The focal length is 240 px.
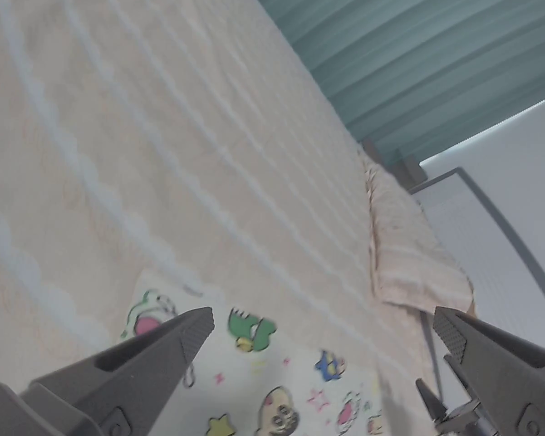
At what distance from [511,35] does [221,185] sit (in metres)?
1.81

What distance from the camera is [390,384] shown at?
353 millimetres

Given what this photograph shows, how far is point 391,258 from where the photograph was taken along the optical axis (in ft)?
1.74

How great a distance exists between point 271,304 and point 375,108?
4.719 feet

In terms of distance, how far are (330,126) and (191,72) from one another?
0.61 m

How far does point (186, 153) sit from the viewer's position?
9.54 inches

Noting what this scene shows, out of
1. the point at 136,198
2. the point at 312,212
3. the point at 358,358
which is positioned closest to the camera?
the point at 136,198

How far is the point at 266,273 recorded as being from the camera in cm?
26.3

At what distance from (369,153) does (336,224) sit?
114.4cm

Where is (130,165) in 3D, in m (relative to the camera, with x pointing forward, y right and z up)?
(0.188, -0.122, 0.042)

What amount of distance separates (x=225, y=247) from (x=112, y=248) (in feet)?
0.34

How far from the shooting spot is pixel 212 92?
31.6 centimetres

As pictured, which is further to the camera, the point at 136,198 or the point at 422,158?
the point at 422,158

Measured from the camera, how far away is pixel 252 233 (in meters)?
0.27

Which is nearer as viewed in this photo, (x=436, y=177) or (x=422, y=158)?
(x=436, y=177)

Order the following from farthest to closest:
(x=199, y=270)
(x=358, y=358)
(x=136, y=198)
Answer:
(x=358, y=358) → (x=199, y=270) → (x=136, y=198)

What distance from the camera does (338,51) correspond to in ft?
3.67

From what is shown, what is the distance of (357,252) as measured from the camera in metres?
0.49

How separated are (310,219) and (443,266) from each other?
0.49 m

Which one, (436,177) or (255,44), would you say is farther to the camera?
(436,177)

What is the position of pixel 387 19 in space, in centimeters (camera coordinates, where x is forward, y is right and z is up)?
(92.4, 58.2, 110.3)

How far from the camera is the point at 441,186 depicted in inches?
41.16

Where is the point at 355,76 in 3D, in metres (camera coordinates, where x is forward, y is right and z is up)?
(1.180, 0.462, 0.836)
